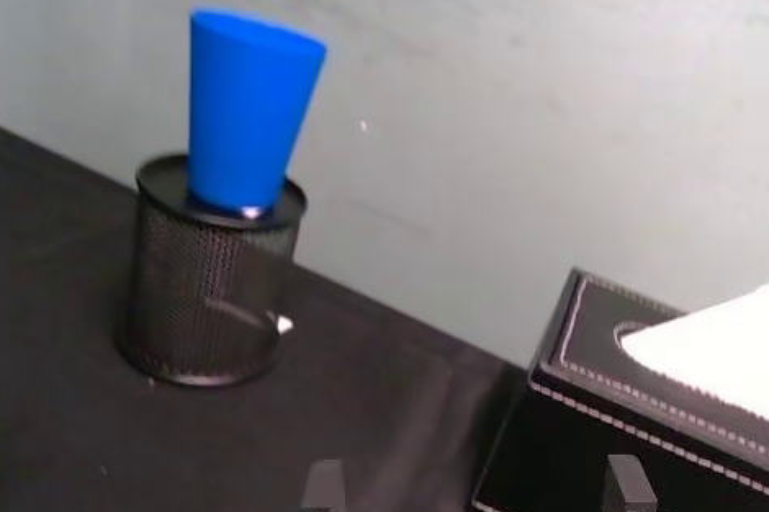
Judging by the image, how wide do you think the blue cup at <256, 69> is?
It's about 2.0 inches across.
